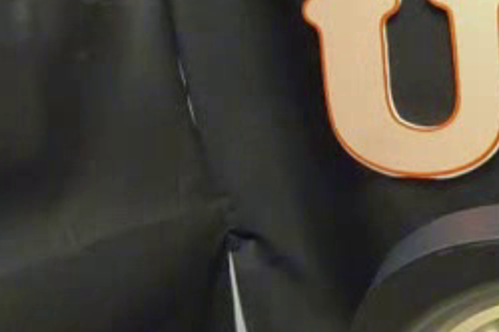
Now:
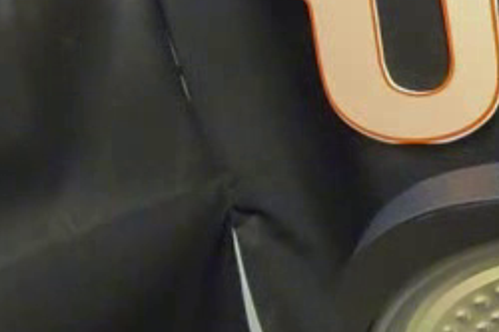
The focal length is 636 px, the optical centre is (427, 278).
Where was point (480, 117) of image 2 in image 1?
[482, 154]
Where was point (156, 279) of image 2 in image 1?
[151, 296]
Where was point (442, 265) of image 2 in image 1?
[458, 298]
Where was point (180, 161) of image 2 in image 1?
[181, 180]
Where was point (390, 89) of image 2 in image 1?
[395, 122]
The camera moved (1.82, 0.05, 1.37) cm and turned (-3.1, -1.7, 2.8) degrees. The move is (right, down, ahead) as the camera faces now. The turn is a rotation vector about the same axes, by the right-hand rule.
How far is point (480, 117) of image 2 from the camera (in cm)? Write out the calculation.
Same point in image 1: (482, 154)
Lens distortion: too large to triangulate
Depth ≈ 79.9 cm
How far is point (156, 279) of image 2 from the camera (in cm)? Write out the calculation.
Same point in image 1: (151, 296)
Lens distortion: too large to triangulate
Depth ≈ 92.1 cm
